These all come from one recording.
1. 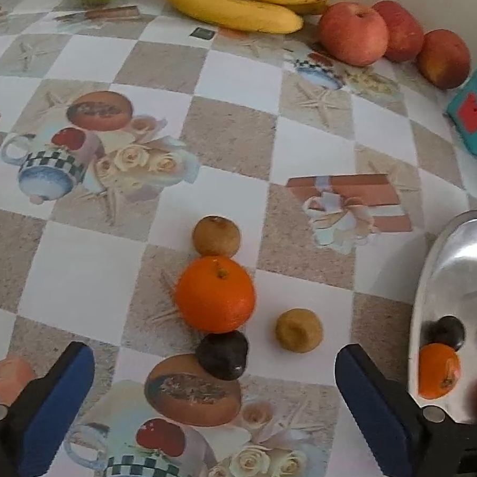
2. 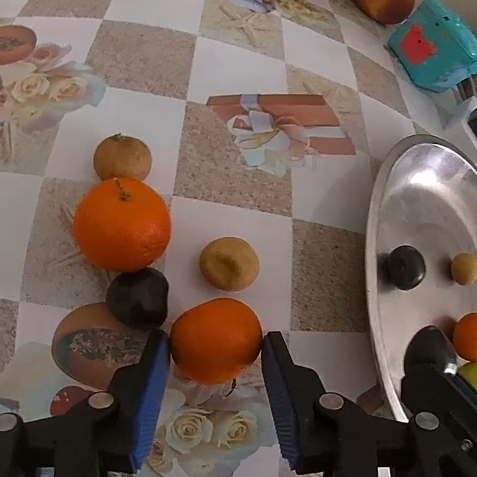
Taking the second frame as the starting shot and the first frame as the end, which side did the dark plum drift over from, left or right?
Left.

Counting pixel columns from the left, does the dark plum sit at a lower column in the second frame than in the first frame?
Yes.

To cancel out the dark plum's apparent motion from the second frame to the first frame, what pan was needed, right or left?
Right.

